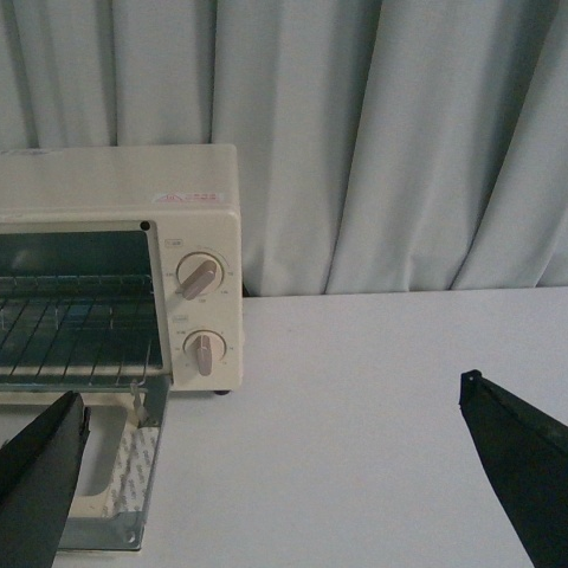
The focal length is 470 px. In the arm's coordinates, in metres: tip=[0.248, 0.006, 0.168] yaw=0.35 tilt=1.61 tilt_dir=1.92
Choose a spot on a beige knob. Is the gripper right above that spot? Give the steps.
Beige knob: pixel (200, 272)
Going straight down, the gripper lands: below the image
Offset right in the image: about -0.023 m
Offset up in the image: about 0.241 m
Image right, in the arm's axes = (cos(yaw), sin(yaw)) = (cos(0.35), sin(0.35)) = (0.939, 0.343)
Image up, in the arm's axes = (-sin(yaw), cos(yaw)) = (-0.343, 0.939)
Move = offset right * image right + offset up * image up = -0.023 * (0.939, 0.343) + 0.241 * (-0.343, 0.939) = (-0.104, 0.218) m
Target = tip + move = (0.248, 0.006) + (-0.104, 0.218) = (0.144, 0.224) m
Distance to move = sqrt((-0.104)^2 + 0.218^2) = 0.242 m
Lined up (within 0.02 m)? 0.242 >= 0.02, so no
